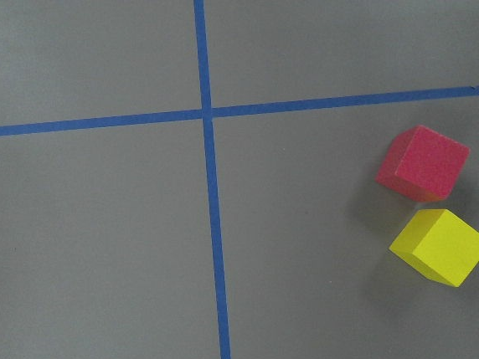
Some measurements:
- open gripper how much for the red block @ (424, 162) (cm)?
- 6.4 cm or so.
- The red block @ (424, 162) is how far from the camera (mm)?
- It's roughly 335 mm from the lens.
